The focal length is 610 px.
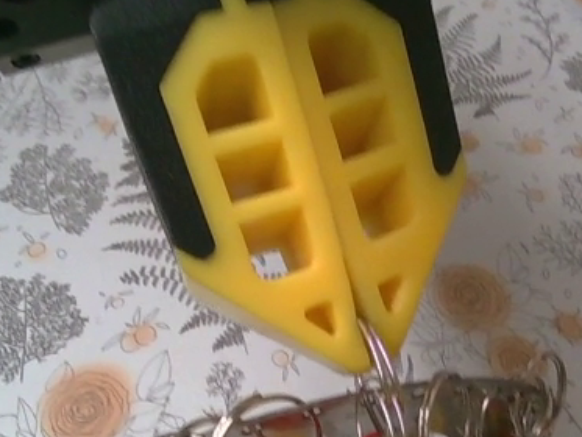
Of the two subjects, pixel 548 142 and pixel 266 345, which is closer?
pixel 266 345

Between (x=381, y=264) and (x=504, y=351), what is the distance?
217 mm

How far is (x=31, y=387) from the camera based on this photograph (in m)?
0.280

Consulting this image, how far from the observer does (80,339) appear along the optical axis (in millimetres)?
296

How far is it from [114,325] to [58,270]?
0.047m

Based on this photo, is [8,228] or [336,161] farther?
[8,228]

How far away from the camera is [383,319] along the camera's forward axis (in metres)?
0.103

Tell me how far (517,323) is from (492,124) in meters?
0.150

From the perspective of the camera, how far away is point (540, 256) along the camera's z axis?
328 mm

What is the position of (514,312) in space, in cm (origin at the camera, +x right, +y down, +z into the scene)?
(11.6, 4.9, 30.5)

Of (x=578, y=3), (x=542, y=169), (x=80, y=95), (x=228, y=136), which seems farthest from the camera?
(x=578, y=3)

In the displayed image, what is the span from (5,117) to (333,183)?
1.148 feet

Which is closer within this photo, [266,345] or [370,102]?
[370,102]

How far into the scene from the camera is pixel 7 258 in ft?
1.070

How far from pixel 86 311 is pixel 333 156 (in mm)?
239

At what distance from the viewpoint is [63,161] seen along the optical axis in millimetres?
371

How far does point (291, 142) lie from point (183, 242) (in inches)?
0.90

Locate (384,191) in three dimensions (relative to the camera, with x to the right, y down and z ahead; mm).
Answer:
(17, -5, 111)

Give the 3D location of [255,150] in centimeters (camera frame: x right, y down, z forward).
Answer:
(-0.5, -1.0, 9.8)

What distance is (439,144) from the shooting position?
0.105 meters

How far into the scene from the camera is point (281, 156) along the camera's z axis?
100mm

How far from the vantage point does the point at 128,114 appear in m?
0.091

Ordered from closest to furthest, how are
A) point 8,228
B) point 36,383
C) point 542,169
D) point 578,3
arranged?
point 36,383, point 8,228, point 542,169, point 578,3
